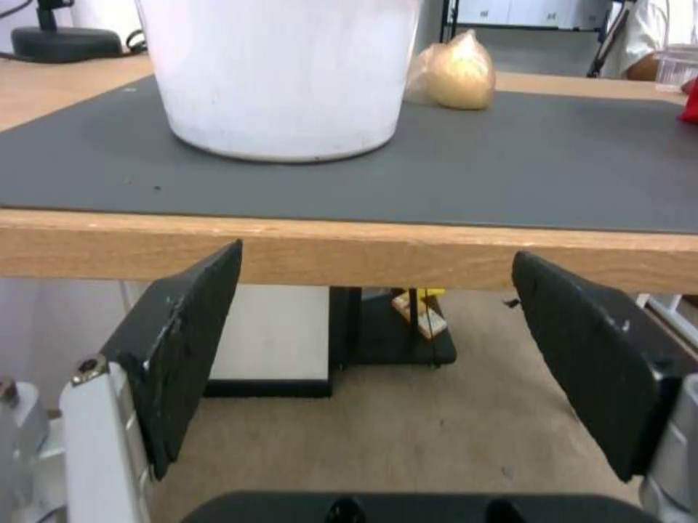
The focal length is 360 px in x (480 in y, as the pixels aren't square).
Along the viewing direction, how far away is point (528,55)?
The depth of point (528,55) is 2.836 meters.
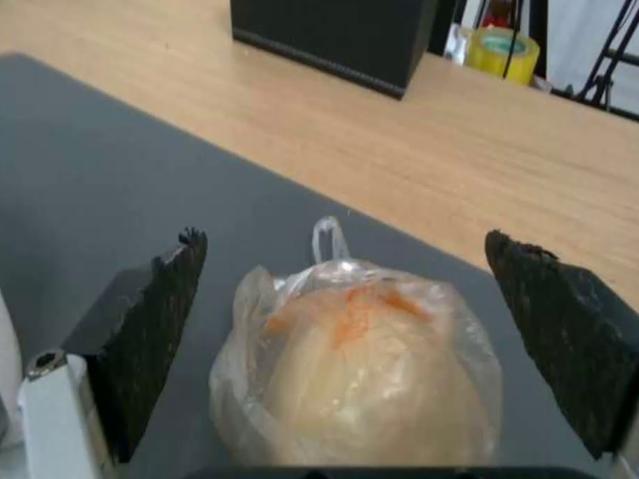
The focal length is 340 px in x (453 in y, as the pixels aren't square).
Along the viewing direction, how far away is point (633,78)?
The depth of point (633,78) is 2.093 meters.
